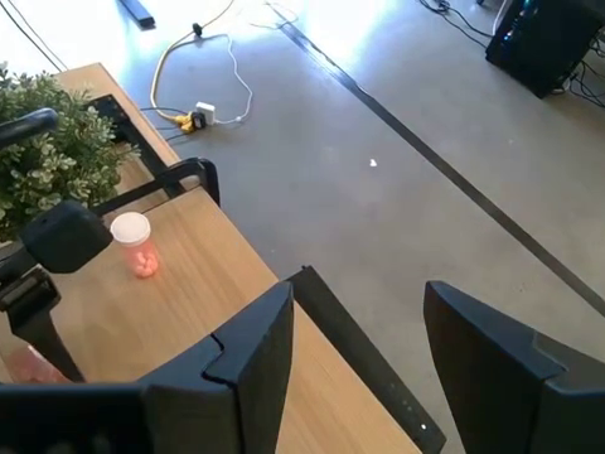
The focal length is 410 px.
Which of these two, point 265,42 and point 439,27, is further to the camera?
point 439,27

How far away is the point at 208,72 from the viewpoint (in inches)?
84.24

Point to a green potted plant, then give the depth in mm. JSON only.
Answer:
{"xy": [54, 162], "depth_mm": 358}

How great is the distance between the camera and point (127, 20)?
7.540ft

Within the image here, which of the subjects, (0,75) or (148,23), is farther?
(148,23)

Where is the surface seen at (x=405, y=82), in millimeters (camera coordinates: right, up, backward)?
(585, 819, -2294)

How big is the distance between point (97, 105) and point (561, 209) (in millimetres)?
2014

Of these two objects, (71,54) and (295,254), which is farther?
(71,54)

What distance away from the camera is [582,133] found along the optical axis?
7.390ft

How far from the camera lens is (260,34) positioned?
7.780 ft

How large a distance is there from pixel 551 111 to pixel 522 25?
53.2 cm

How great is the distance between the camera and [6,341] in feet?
1.020

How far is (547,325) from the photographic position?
1540 millimetres

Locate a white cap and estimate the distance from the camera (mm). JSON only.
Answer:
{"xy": [130, 227], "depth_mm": 303}

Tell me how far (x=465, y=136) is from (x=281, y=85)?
3.283ft

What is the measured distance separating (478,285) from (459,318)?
1.681 meters

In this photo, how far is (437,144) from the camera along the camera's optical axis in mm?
2040

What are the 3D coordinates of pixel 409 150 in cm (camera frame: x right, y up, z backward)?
(52.7, 37.6, -199.6)

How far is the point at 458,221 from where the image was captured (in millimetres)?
1780
